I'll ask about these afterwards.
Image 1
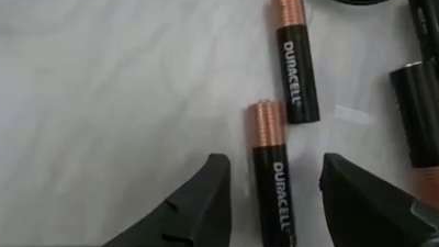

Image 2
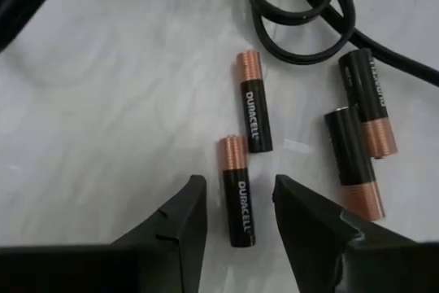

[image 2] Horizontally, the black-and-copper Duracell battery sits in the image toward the right.
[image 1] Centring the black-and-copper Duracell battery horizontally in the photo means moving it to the left.
